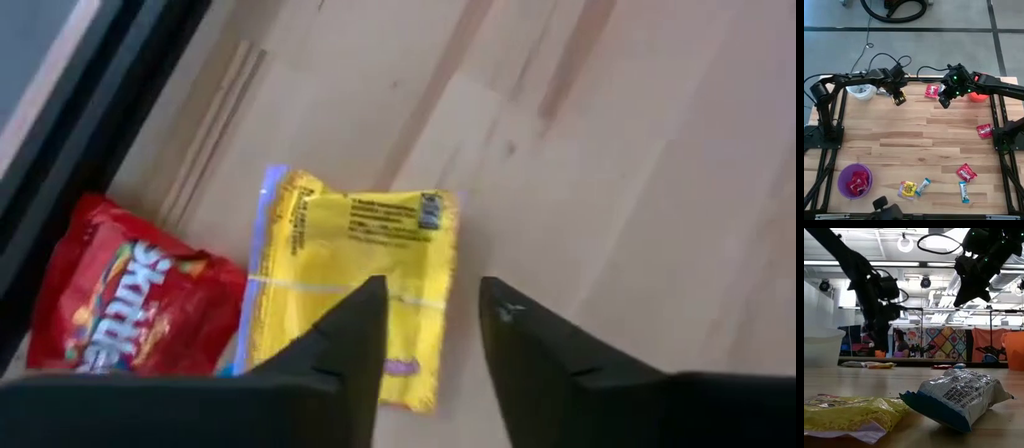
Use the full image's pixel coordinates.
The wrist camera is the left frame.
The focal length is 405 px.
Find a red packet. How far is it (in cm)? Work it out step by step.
Location: (126, 306)
Endpoints: (46, 271), (218, 359)
Span in pixels = √((218 − 46)² + (359 − 271)²) = 193 px
Actual span ≈ 6.8 cm
Depth = focal length × actual span ÷ span in pixels = 405 × 6.8 ÷ 193 = 14.3 cm
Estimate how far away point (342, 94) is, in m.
0.155
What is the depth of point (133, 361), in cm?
13.7
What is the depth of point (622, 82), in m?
0.158
